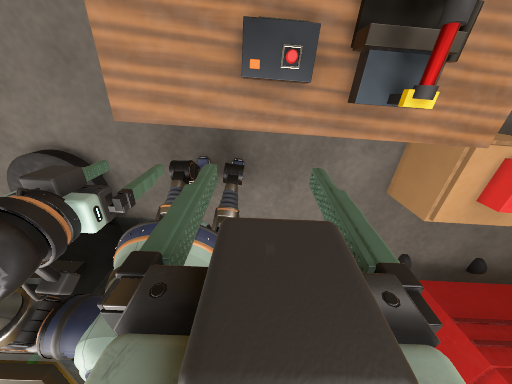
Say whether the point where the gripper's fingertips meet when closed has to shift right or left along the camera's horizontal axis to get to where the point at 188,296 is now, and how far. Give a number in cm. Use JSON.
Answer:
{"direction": "left", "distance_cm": 2.6}

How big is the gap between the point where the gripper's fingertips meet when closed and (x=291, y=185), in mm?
1409

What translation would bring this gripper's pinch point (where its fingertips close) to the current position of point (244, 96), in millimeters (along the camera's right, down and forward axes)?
(-40, -263, 390)

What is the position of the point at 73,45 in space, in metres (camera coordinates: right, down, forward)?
(-1.079, -0.866, 1.133)

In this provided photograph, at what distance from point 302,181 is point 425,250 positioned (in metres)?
1.473

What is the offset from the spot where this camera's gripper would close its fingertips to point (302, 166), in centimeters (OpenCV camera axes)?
(35.1, -18.1, 130.7)

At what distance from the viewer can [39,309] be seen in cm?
40.9

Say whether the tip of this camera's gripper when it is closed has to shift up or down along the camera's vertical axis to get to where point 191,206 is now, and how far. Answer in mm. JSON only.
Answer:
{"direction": "down", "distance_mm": 23}

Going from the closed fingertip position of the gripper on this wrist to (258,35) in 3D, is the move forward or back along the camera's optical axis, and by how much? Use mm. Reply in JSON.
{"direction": "forward", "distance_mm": 283}

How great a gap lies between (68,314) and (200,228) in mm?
321

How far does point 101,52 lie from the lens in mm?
510

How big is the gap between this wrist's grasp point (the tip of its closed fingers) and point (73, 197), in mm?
190

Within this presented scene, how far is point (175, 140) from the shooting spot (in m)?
1.385

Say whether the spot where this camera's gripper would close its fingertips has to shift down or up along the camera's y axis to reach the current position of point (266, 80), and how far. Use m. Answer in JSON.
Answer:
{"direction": "up", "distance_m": 0.296}

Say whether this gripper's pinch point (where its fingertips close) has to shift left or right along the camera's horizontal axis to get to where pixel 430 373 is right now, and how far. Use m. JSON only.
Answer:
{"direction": "right", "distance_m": 0.030}

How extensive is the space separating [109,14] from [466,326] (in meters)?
2.477

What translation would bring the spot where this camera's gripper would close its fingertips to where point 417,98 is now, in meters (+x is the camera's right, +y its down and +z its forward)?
(0.346, -0.189, 0.251)

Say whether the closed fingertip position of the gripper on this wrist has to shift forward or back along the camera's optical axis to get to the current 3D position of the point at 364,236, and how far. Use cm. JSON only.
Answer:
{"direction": "back", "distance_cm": 7.6}

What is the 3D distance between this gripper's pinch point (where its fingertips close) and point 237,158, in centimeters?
129.3

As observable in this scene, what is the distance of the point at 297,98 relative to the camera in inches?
22.06
